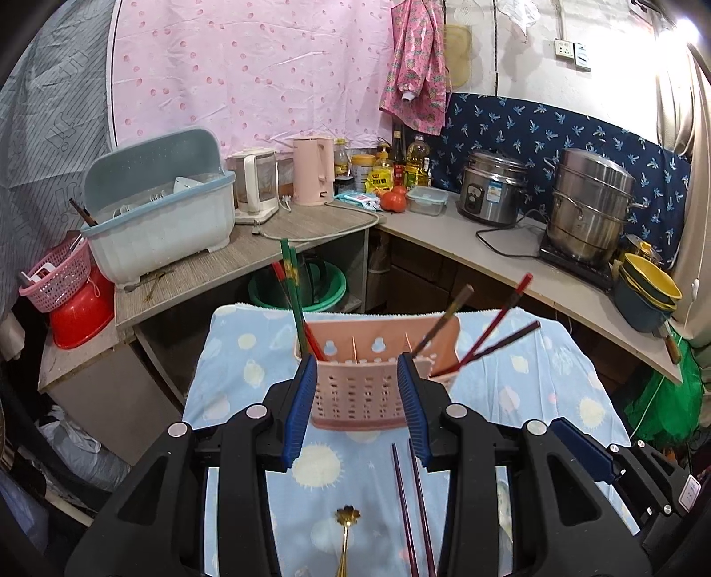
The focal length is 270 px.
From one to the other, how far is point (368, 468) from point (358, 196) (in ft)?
2.969

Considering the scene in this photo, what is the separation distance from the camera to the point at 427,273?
3.114ft

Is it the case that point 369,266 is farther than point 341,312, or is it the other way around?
point 369,266

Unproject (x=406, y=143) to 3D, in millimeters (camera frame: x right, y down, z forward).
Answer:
(225, -645, 1085)

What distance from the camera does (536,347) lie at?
1.409ft

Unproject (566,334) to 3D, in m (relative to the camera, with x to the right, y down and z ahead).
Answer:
(0.442, 0.098, 0.444)

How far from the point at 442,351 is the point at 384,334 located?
0.082 meters

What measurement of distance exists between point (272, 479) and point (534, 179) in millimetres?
1294

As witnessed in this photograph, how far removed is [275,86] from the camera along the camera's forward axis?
72.5 centimetres

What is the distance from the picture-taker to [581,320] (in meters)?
0.491

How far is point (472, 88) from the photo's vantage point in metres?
0.978

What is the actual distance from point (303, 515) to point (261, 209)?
790mm

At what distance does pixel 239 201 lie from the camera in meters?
0.800

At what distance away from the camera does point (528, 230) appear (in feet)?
3.024

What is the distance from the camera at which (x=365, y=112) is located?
1.080 m

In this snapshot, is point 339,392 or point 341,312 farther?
point 341,312

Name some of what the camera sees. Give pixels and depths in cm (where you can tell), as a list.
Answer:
- blue patterned cloth (249, 355): 41.8 cm
- blue dish rack (165, 222): 48.1 cm
- pink slotted utensil basket (362, 386): 27.8 cm
- L-shaped counter (445, 231): 84.1 cm
- steamer pot (591, 204)
- rice cooker (493, 191): 82.4 cm

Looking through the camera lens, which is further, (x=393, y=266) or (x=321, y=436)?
(x=393, y=266)
